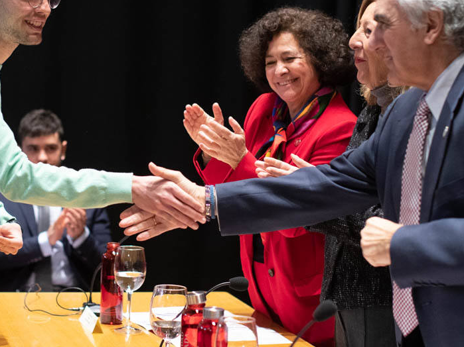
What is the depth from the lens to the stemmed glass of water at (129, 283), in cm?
232.0
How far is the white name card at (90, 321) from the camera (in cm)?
244.9
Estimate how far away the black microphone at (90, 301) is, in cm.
276.2
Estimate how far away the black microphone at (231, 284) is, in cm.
212.5
